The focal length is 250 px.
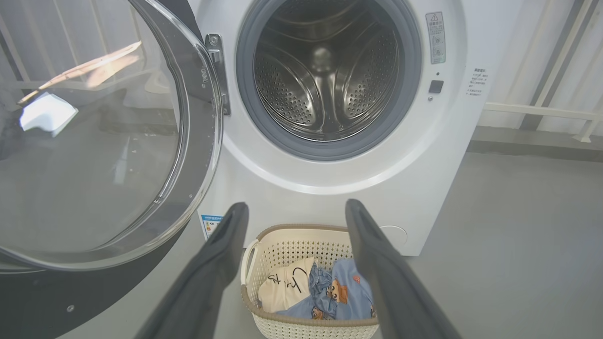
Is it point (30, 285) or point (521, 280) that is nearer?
point (30, 285)

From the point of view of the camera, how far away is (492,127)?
1425 millimetres

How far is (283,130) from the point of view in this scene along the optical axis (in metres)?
0.53

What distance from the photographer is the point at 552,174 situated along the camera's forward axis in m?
1.10

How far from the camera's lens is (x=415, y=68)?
424 mm

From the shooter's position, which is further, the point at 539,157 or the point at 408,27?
the point at 539,157

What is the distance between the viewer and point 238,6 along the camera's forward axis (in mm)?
382

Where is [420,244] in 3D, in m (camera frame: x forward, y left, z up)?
(0.634, -0.304, -0.194)

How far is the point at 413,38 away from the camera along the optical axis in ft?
1.31

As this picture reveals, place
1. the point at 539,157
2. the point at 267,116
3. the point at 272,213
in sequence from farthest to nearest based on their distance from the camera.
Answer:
the point at 539,157, the point at 272,213, the point at 267,116

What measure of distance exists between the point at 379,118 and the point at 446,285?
1.486 feet

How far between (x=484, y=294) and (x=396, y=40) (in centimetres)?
61.8

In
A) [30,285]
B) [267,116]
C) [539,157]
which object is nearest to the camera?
[30,285]

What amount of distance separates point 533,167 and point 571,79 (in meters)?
0.50

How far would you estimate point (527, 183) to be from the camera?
1.03m

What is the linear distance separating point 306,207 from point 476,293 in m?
0.46

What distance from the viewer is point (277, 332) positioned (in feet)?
1.43

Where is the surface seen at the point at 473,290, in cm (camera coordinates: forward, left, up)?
(59.6, -42.1, -29.8)

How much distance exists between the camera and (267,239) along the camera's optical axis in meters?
0.57

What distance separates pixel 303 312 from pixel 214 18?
54.9cm

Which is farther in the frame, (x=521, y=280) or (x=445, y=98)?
(x=521, y=280)

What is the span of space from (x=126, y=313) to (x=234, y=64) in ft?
1.85

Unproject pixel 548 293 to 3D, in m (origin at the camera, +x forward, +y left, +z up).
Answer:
(0.588, -0.618, -0.311)
